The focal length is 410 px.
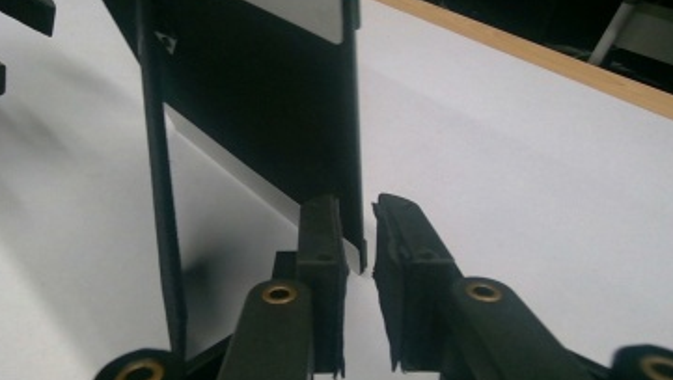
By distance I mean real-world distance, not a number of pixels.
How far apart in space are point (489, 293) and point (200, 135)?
200mm

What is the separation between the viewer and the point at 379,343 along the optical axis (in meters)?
0.174

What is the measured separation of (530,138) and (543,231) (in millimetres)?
87

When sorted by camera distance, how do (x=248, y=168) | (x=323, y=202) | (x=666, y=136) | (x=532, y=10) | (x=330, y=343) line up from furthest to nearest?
(x=532, y=10) > (x=666, y=136) > (x=248, y=168) > (x=323, y=202) > (x=330, y=343)

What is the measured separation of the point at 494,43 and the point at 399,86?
166mm

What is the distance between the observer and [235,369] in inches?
2.06

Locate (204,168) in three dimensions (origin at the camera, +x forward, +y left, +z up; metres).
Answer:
(0.238, 0.078, 0.013)

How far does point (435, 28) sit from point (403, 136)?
0.610 feet

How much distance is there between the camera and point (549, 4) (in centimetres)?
147.7

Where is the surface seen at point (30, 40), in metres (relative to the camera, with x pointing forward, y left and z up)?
(0.320, 0.248, 0.122)

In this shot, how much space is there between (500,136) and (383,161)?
3.62 inches

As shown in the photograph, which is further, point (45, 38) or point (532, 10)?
point (532, 10)

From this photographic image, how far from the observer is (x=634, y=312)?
199 millimetres

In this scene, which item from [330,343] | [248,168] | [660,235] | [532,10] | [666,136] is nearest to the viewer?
[330,343]

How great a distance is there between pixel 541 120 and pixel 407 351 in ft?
0.917

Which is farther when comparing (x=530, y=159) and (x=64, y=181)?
(x=530, y=159)

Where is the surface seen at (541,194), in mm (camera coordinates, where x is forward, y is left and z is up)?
(251, -125, -3)

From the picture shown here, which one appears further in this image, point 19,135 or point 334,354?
point 19,135

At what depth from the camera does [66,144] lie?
241 mm

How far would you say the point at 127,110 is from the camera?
10.62 inches

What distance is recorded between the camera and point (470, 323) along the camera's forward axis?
0.062m

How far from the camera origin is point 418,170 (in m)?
0.255

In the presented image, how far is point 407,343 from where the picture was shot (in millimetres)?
78
